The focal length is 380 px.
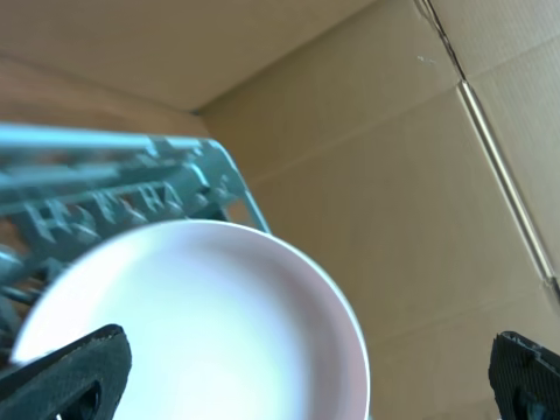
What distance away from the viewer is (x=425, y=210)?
0.649m

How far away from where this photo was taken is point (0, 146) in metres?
0.201

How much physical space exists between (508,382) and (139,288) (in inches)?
9.06

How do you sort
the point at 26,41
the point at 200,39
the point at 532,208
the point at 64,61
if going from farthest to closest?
1. the point at 532,208
2. the point at 200,39
3. the point at 64,61
4. the point at 26,41

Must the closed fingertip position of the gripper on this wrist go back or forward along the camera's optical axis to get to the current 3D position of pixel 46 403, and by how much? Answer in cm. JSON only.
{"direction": "back", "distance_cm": 2.5}

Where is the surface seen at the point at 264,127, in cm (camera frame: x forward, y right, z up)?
(69.5, -2.7, 14.9)

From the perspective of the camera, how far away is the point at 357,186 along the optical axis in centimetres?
66.9

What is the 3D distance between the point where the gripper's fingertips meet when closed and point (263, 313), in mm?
195

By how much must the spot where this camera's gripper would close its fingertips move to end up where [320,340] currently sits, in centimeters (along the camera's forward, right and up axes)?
(18.4, 2.3, -6.2)

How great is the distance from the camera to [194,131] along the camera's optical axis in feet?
2.245

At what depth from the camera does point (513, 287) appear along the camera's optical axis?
2.071 ft

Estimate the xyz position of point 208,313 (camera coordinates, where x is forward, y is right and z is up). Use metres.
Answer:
(0.274, -0.050, -0.073)

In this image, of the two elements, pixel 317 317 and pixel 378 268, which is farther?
pixel 378 268

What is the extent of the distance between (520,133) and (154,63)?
577 mm

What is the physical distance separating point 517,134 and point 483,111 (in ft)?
0.226

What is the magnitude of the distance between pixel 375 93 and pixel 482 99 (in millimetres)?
179

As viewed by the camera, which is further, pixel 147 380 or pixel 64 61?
pixel 64 61

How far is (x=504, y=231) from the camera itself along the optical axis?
624mm

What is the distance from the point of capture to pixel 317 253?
69.9 centimetres

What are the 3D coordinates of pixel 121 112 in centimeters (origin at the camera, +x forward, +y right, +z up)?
(50.8, -20.4, 12.6)

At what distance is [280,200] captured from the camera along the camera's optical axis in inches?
27.71

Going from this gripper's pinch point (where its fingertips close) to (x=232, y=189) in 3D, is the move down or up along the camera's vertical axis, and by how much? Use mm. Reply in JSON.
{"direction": "up", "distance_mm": 59}

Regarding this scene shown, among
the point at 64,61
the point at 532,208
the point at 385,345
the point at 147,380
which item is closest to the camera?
the point at 147,380

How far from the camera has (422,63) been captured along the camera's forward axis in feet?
2.034

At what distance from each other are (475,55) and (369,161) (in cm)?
24.6

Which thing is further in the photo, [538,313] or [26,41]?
[538,313]

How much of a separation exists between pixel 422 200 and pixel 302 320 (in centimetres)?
44.5
